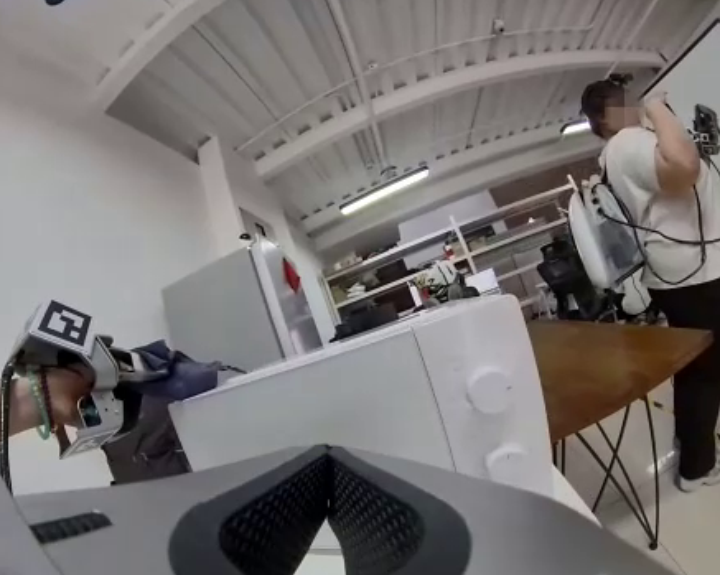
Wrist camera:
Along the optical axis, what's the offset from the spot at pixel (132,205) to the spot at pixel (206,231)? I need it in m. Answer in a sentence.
Measured from the camera, the spot at pixel (206,231) sits behind the spot at pixel (132,205) by 0.560m.
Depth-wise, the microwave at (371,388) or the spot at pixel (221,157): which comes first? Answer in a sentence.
When the microwave at (371,388) and the spot at pixel (221,157) are compared by distance to the camera, the closer is the microwave at (371,388).
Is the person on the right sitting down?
No, they are standing.
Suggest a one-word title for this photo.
Workshop
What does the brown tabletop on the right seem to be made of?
It seems to be made of wood.
